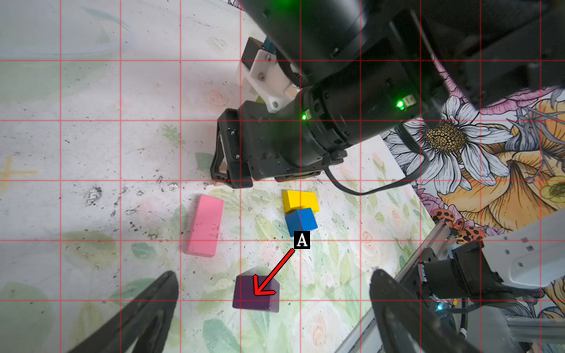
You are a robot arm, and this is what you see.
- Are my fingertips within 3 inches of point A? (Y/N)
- N
